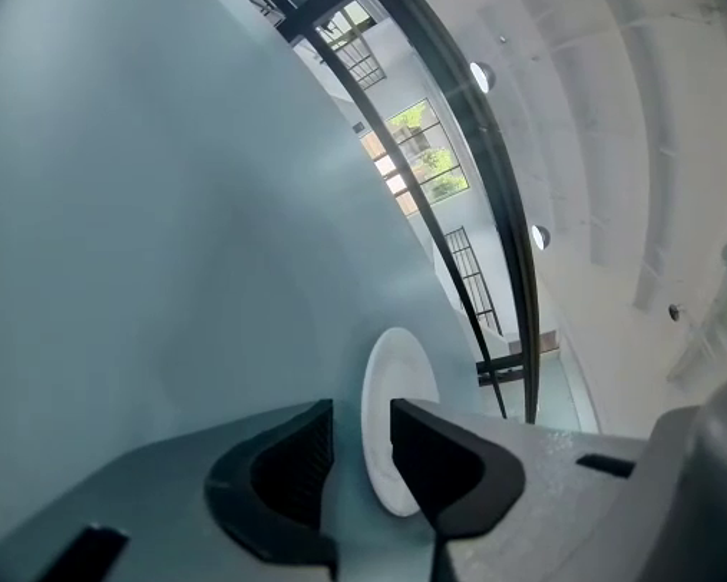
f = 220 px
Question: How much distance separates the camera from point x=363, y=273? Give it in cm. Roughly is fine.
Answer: 20 cm

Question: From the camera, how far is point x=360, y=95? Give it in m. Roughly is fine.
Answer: 0.39 m

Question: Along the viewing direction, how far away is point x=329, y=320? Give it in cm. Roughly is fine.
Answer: 14 cm

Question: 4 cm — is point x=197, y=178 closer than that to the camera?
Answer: no

